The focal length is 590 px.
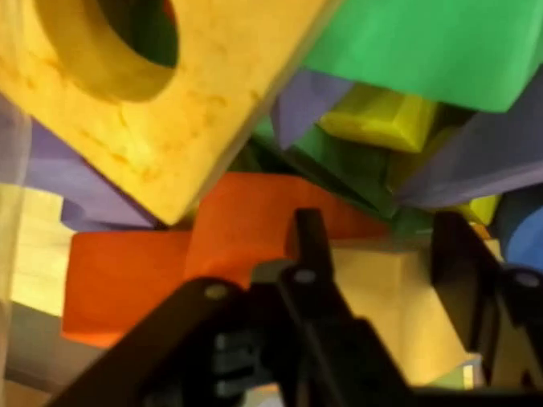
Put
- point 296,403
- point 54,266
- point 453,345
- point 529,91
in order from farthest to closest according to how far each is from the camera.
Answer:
1. point 54,266
2. point 453,345
3. point 529,91
4. point 296,403

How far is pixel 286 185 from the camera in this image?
0.19 metres

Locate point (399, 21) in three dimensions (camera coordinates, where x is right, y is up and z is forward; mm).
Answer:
(25, 36, 114)

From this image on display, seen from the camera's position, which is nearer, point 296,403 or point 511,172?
point 296,403

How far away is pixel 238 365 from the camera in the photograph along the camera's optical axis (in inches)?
4.61

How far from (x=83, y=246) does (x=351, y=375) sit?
13.6cm

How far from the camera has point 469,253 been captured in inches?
5.61

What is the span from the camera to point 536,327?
102 mm

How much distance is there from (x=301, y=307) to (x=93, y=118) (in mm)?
65

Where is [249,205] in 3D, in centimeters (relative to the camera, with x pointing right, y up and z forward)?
(-0.7, 0.0, 18.4)

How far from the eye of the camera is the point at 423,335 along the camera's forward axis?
0.538ft

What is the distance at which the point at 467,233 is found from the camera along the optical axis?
15.0 cm

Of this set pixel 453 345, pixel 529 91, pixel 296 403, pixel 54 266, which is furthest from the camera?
pixel 54 266

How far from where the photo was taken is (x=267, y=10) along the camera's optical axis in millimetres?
104

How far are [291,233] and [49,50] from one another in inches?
3.13

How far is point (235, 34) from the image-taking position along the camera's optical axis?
4.28 inches

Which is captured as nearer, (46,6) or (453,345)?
(46,6)

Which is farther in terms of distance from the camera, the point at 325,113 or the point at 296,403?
the point at 325,113

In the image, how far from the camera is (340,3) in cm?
11.5

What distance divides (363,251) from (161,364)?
0.08 metres

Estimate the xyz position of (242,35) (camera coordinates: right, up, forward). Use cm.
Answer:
(-0.5, 3.1, 10.8)

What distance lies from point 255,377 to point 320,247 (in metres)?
0.04
